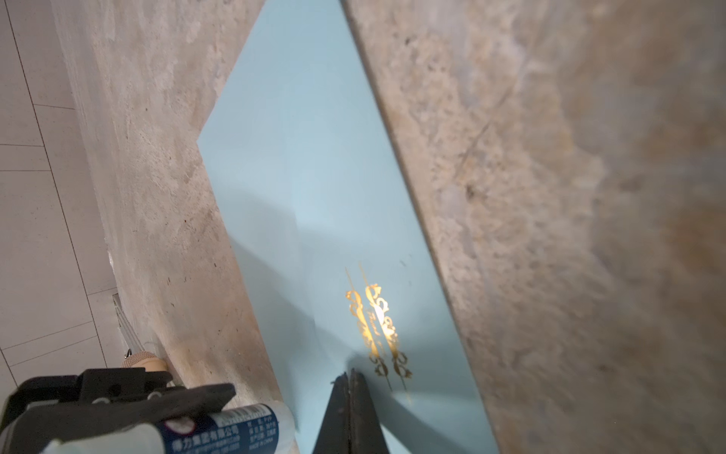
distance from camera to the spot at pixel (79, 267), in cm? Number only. 51.1
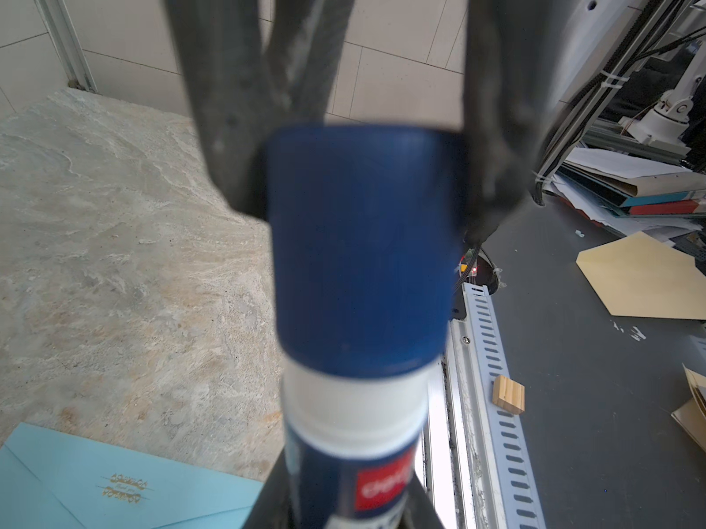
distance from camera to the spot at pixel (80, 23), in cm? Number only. 57.7
